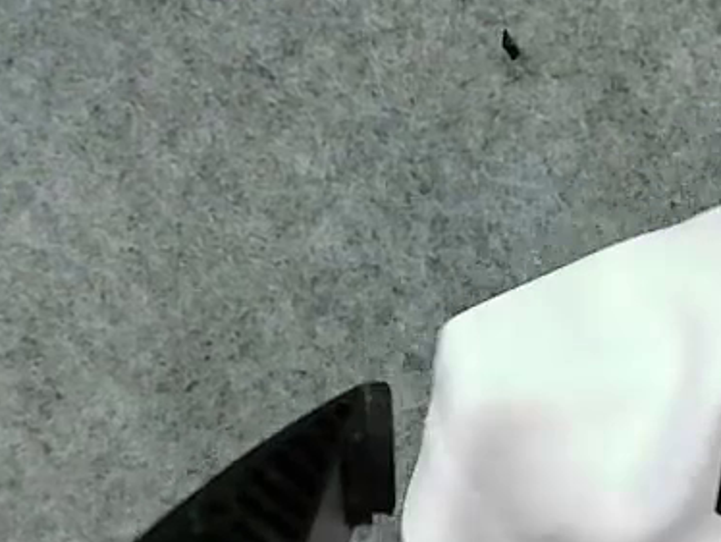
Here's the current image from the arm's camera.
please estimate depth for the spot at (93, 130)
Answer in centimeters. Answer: approximately 19.9 centimeters
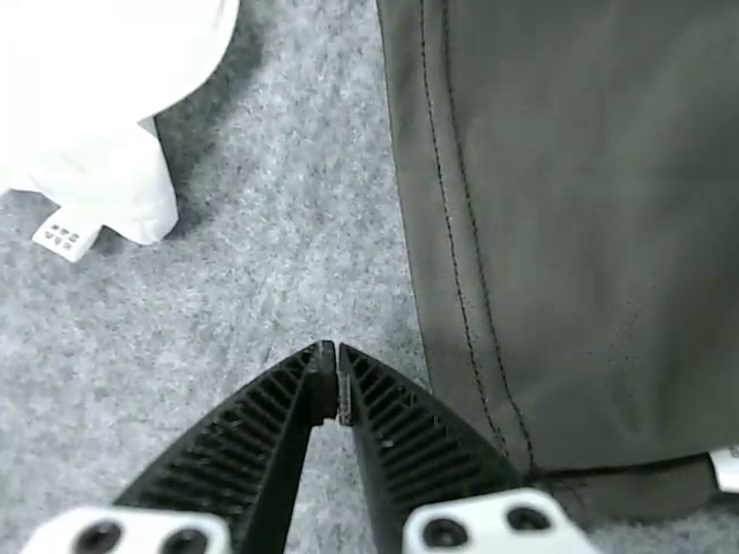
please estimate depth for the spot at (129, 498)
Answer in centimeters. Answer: approximately 8.0 centimeters
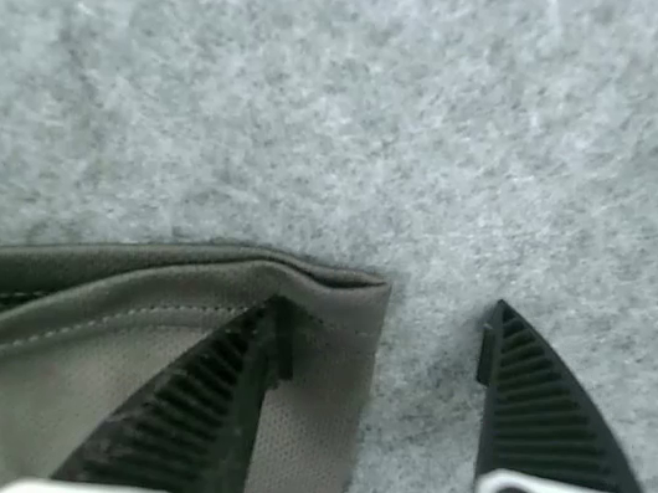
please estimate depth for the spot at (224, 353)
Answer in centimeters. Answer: approximately 11.0 centimeters
